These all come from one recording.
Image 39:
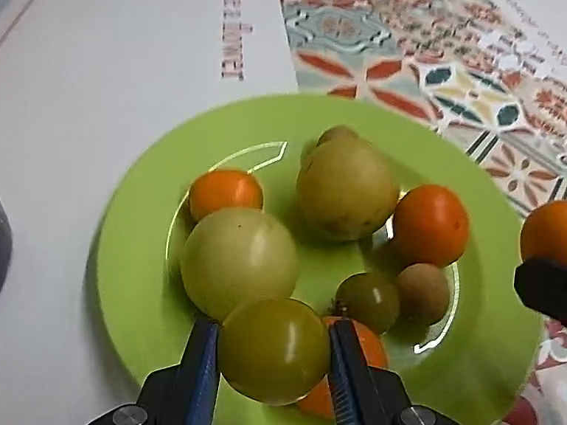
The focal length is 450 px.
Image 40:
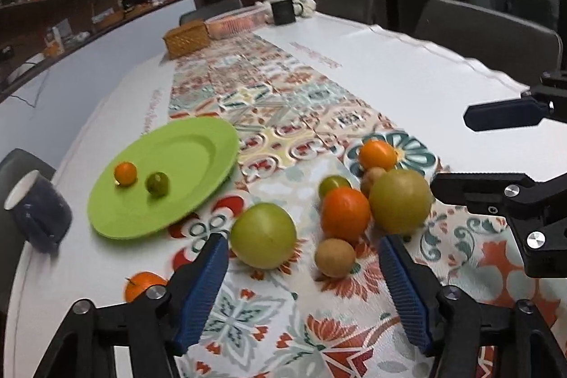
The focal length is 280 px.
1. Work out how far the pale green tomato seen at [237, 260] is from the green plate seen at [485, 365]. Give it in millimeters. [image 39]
119 mm
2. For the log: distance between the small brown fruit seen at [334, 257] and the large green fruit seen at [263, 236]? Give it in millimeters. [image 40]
51 mm
